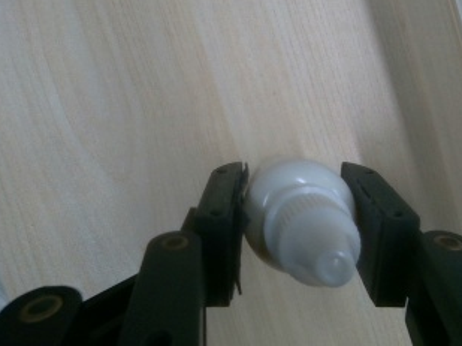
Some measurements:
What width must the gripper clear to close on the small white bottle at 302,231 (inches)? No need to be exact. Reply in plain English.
To grasp the small white bottle at 302,231, the gripper must open about 1 inch.
